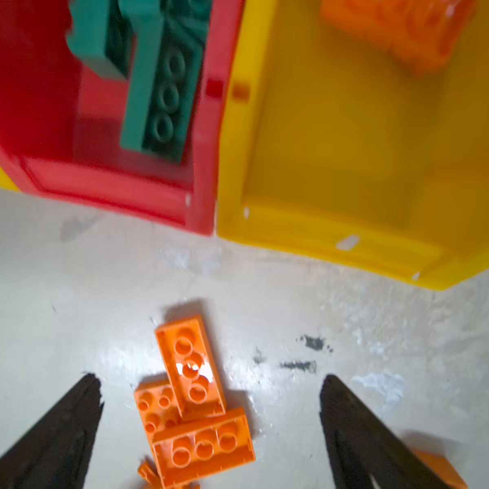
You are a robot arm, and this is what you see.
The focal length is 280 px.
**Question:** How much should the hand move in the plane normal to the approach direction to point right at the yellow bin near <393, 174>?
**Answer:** Right 4.3 in; up 1.9 in.

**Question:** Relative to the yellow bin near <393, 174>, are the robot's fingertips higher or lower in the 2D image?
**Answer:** Lower.

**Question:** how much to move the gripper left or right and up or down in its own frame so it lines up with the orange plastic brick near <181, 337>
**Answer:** Left 0.7 in; down 1.9 in.

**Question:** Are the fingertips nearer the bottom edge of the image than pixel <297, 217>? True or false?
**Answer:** True.

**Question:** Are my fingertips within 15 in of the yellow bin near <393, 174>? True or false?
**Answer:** True.

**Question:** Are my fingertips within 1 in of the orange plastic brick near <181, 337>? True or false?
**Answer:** False.

